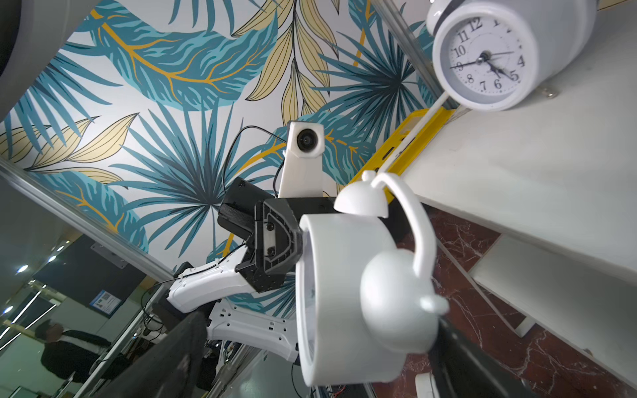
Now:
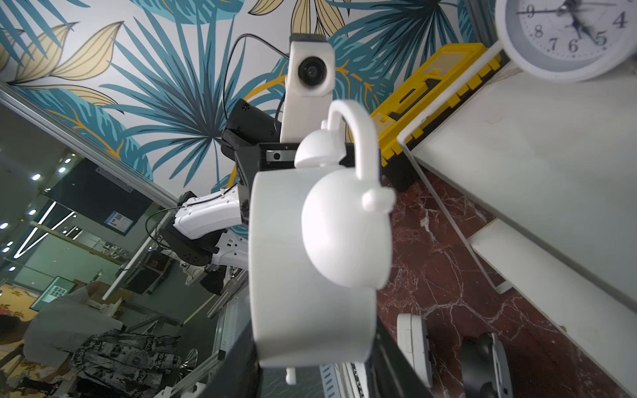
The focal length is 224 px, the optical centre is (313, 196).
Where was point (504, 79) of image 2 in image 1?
[457, 118]
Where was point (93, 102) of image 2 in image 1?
[100, 181]
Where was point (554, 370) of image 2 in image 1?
out of view
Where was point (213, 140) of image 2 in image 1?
[211, 207]
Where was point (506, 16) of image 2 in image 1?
[443, 71]
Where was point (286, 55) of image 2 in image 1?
[278, 129]
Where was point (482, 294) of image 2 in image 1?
[502, 339]
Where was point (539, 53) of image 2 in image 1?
[476, 94]
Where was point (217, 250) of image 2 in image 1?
[209, 322]
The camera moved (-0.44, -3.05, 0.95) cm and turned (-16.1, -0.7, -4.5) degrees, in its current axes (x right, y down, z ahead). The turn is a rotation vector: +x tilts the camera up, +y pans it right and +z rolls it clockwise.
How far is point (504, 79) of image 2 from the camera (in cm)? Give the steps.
Same point in image 1: (457, 118)
Lens distortion: small, but non-square pixels can throw off triangulation
Estimated depth ≈ 19.5 cm
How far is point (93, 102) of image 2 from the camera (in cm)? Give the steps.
Same point in image 1: (100, 181)
Lens distortion: small, but non-square pixels can throw off triangulation
Estimated depth ≈ 56.6 cm
